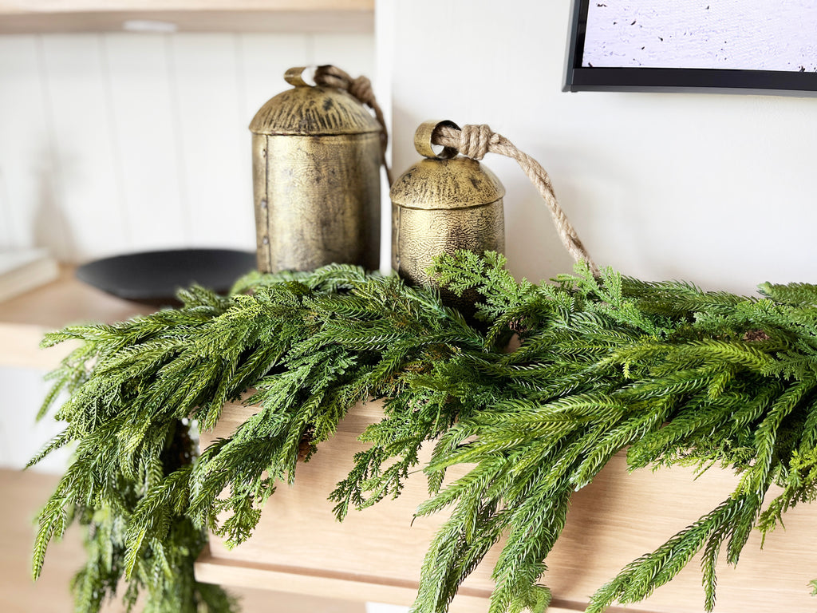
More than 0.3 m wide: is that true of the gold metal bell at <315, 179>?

no

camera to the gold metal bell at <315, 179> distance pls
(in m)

0.669 m

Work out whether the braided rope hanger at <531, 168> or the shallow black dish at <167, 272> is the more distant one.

the shallow black dish

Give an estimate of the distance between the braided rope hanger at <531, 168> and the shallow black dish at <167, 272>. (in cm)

62.0 cm

